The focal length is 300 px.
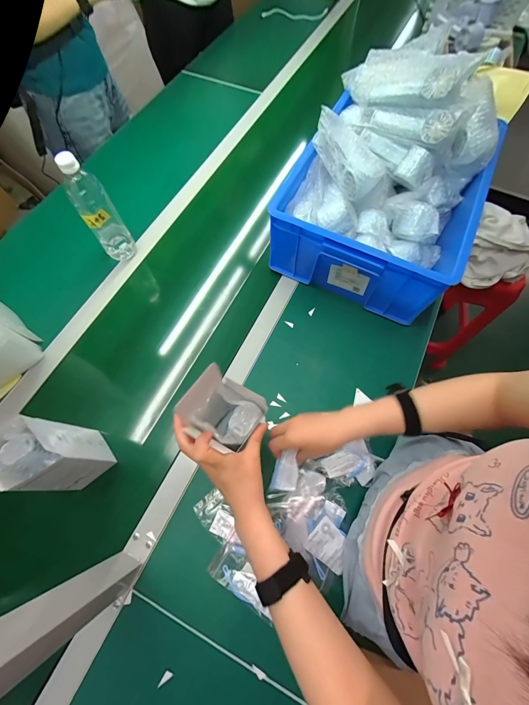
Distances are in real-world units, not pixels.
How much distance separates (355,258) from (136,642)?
0.679 meters

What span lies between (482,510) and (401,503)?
17.3cm

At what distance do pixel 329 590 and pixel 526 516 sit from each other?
14.94 inches

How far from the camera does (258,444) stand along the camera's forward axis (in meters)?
0.379

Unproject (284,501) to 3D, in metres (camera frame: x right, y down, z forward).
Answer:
(0.032, 0.233, 0.462)

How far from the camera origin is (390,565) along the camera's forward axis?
0.319 meters

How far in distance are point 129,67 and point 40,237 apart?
4.365ft

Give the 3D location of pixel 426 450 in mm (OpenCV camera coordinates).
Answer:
(239, 144, 437)

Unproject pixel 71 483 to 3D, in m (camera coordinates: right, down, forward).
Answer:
(-0.299, 0.204, 0.461)

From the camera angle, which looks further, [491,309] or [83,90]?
[491,309]

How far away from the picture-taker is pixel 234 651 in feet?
1.412

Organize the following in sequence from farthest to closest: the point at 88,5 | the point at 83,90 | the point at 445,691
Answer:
1. the point at 83,90
2. the point at 88,5
3. the point at 445,691

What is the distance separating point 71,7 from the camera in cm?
63.6

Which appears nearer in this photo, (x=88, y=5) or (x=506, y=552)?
(x=506, y=552)

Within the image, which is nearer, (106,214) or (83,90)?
(106,214)

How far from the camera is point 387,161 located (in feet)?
1.958

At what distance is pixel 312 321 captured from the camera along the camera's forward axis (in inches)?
25.09

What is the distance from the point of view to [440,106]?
0.524 metres

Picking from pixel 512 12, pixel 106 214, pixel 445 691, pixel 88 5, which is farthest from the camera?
pixel 512 12

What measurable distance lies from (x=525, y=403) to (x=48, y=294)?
2.986ft

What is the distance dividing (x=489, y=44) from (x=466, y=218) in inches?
26.26

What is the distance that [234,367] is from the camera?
1.938 ft

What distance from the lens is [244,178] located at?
5.384ft
